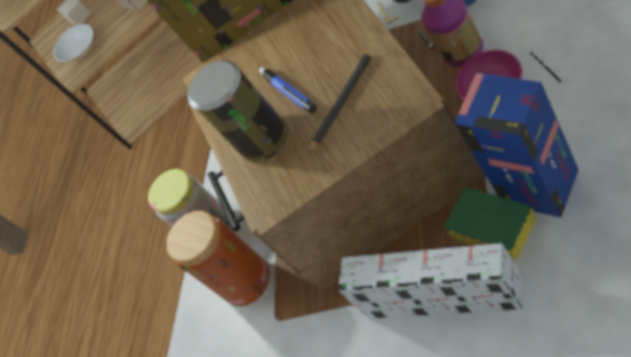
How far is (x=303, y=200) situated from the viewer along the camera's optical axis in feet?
3.328

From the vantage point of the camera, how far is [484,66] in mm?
1190

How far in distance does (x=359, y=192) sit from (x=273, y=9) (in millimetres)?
302

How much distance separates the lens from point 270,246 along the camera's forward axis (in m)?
1.079

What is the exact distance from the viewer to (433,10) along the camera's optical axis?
114.4 centimetres

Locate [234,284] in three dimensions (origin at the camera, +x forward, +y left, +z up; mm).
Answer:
(1130, 98, -130)

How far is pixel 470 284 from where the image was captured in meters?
0.966

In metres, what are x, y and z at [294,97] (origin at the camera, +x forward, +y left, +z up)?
(1.082, 0.025, 0.097)

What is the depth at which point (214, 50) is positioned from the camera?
1.199 metres

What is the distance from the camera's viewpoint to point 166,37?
265.7 centimetres

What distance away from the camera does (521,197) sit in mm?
1039

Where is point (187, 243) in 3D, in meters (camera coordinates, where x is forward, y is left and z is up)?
(1.086, 0.150, -0.076)

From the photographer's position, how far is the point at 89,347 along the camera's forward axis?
220.8 centimetres
